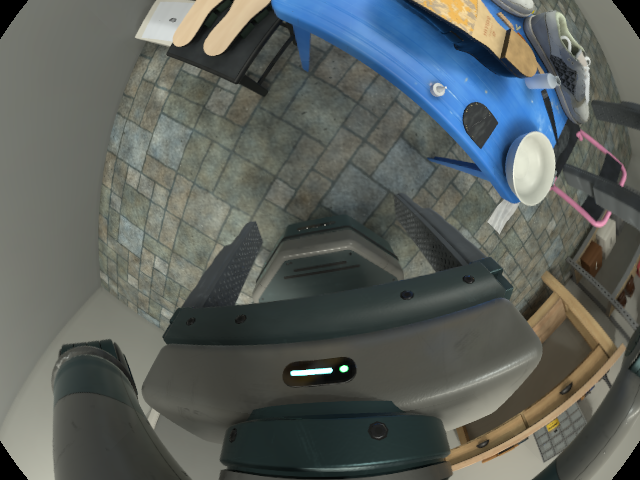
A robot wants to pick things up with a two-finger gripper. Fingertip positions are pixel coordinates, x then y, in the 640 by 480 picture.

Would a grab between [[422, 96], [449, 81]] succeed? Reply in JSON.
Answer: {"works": true}

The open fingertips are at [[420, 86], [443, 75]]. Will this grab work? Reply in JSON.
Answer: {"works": false, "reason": "slips"}

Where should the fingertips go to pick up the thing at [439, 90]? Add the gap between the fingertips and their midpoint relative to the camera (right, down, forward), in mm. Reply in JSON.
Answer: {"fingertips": [[432, 77], [441, 102]], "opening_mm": 44, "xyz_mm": [191, -245, 280]}

